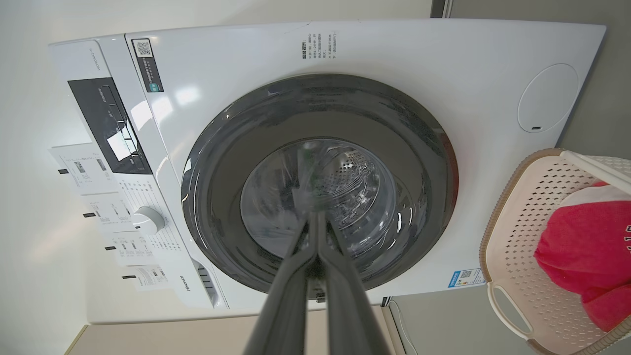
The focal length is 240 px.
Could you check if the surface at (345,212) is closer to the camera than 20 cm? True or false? False.
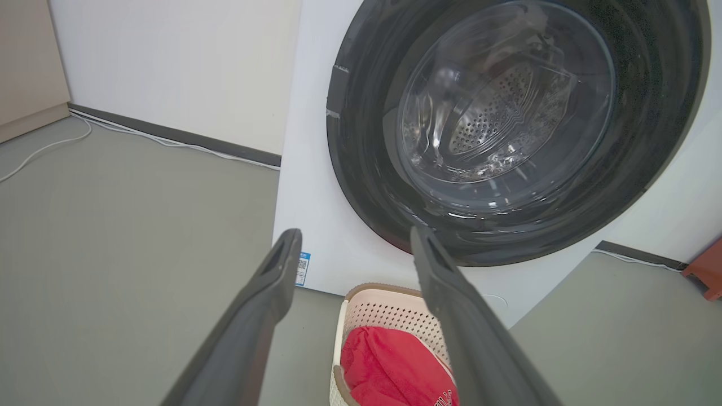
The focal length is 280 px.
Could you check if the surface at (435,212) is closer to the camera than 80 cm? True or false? True.
